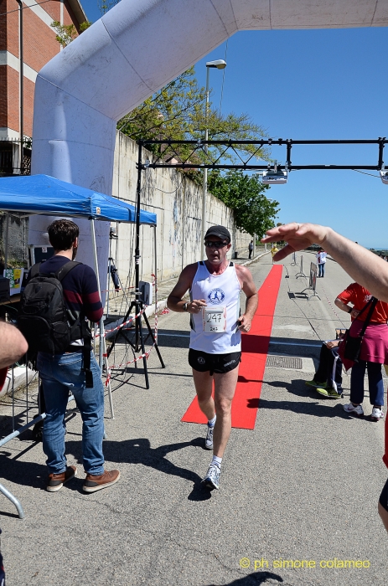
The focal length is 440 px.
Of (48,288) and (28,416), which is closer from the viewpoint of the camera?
(48,288)

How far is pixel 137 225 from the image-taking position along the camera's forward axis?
6.67 meters

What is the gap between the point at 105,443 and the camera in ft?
13.9

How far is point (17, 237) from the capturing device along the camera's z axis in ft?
36.1

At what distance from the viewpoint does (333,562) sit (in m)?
2.73

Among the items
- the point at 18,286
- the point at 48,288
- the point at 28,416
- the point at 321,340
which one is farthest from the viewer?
the point at 321,340

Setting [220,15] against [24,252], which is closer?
[220,15]

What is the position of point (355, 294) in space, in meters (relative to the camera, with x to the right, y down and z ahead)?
(1.80, 0.01, 4.93)

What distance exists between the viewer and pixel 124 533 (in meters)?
2.92

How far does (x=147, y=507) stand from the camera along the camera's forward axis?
321 cm

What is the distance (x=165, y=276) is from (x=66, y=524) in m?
15.2

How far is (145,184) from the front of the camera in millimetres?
14938

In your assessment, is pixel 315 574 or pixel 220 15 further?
pixel 220 15

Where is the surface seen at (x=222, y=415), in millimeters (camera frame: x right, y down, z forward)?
(220, 950, 3434)

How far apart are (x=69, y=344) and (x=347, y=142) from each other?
23.6 ft

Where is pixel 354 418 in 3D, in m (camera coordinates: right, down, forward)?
(1.82, 1.42, 5.05)

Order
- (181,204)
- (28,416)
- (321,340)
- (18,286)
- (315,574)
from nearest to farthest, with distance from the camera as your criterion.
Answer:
(315,574)
(28,416)
(18,286)
(321,340)
(181,204)

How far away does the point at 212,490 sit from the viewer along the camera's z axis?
3.46 m

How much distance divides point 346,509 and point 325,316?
29.6 feet

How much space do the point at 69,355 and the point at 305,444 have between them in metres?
2.51

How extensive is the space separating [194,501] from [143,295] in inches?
141

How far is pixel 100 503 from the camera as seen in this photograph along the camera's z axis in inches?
128

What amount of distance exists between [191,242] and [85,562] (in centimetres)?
2004
